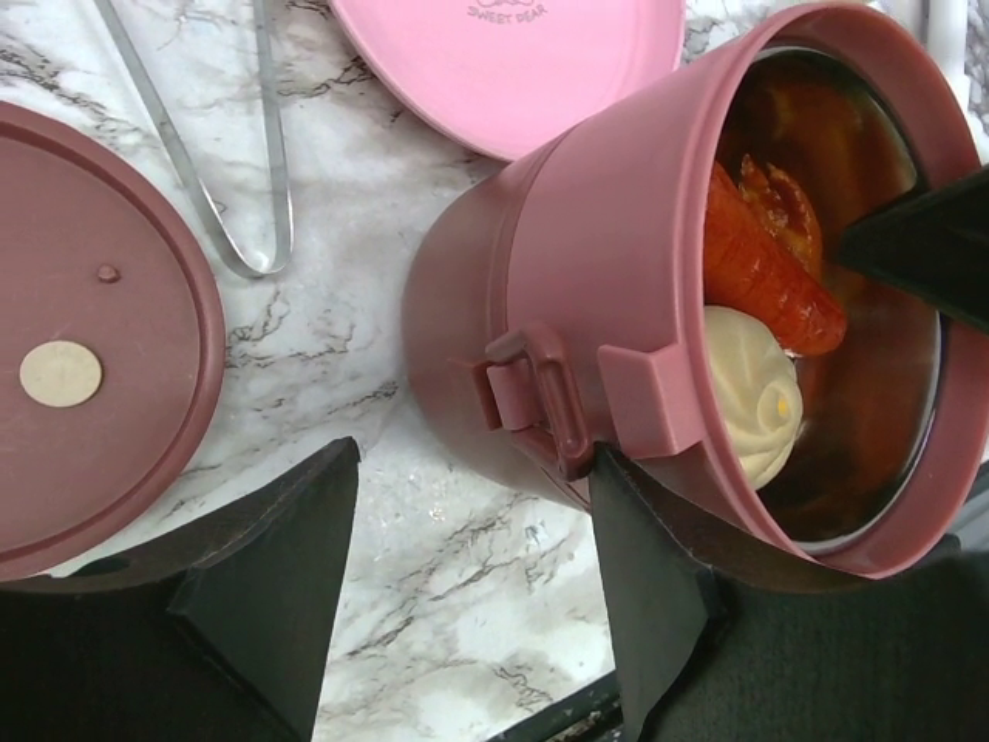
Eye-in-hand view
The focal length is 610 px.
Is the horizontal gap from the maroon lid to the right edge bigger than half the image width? Yes
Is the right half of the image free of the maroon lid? Yes
